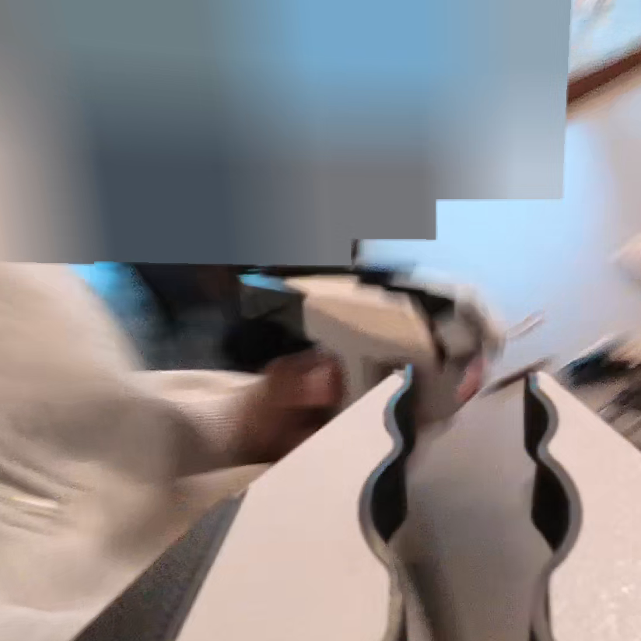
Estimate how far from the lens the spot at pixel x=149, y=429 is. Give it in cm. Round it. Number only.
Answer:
27
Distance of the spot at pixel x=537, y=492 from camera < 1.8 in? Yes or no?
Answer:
no
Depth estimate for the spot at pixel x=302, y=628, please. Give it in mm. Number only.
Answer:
71
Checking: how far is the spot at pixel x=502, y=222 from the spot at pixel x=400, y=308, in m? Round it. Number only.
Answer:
0.44
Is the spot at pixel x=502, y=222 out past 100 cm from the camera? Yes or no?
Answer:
no
